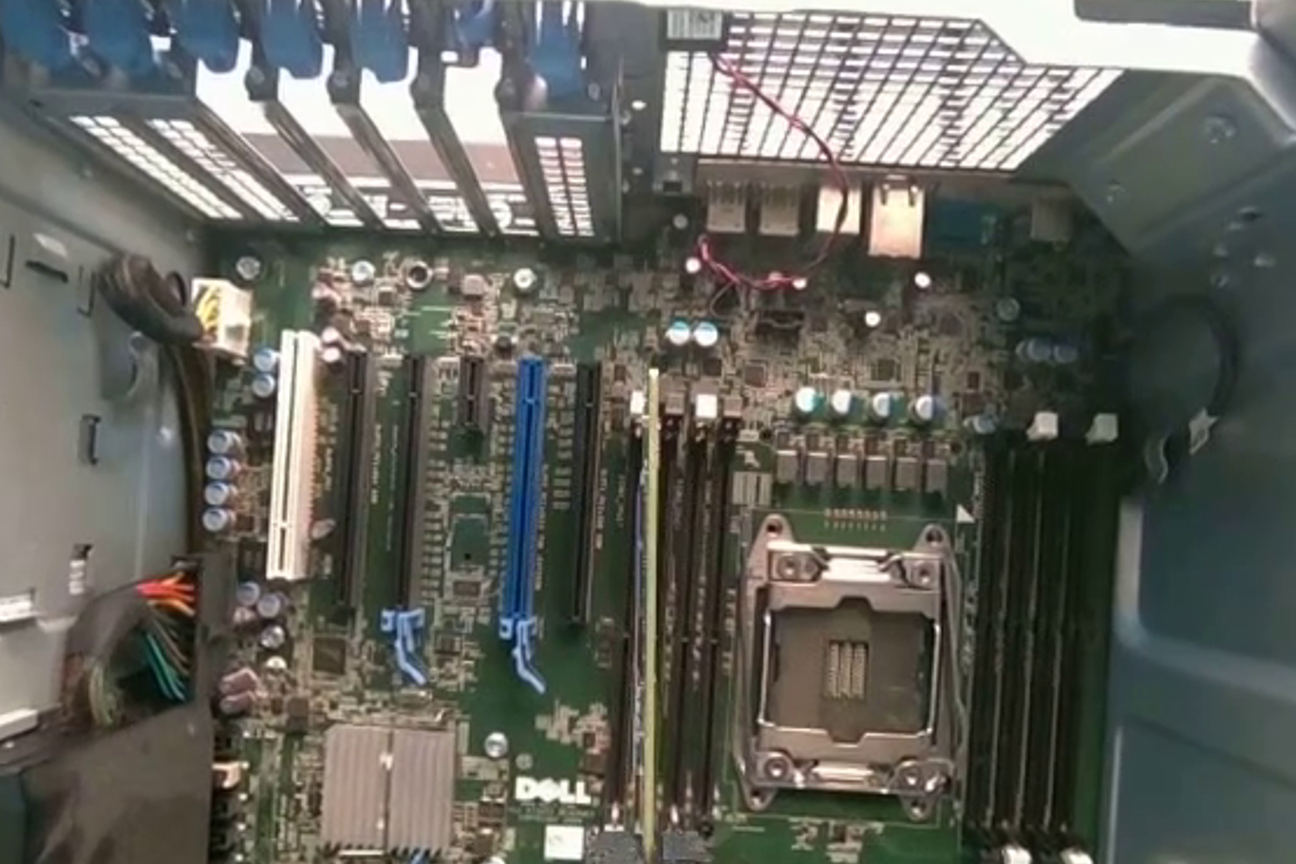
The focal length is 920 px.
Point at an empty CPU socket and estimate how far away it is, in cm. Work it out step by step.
Position in the image: (841, 666)
Endpoints: (844, 793), (851, 548)
Size in the image = √((851 − 844)² + (793 − 548)²) = 245 px
True size ≈ 8.5 cm
Depth = focal length × true size ÷ size in the image = 920 × 8.5 ÷ 245 = 31.9 cm
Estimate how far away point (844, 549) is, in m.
0.321
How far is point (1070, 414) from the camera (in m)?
0.321
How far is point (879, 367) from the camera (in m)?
0.324
